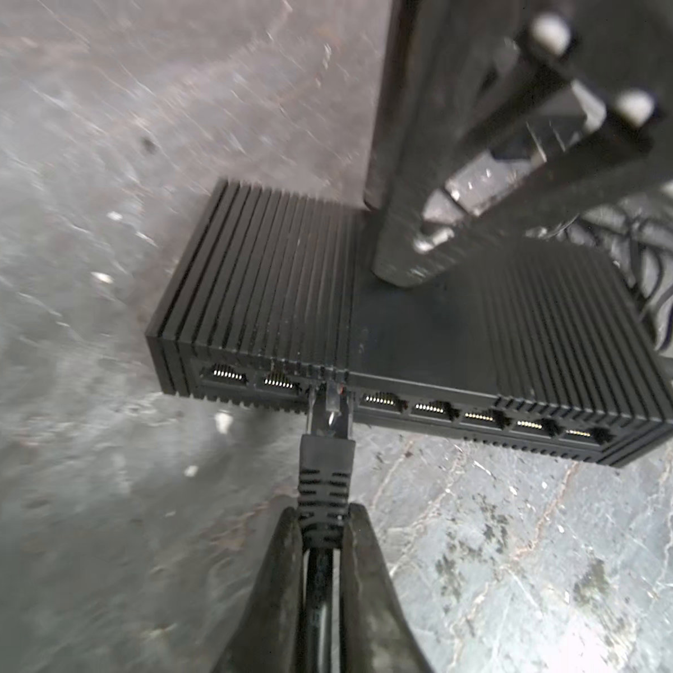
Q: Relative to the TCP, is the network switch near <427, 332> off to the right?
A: yes
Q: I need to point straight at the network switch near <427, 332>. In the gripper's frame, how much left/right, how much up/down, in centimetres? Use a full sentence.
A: Move the gripper 3.1 cm to the right and 3.7 cm up.
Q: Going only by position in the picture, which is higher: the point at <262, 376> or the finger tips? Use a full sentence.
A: The point at <262, 376> is higher in the picture.
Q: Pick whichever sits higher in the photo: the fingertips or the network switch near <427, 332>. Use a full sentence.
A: The network switch near <427, 332> is higher in the photo.
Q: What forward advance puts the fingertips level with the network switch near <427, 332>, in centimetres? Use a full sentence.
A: In the pointing direction, the distance still to close between the jaws and the network switch near <427, 332> is 3.1 cm.
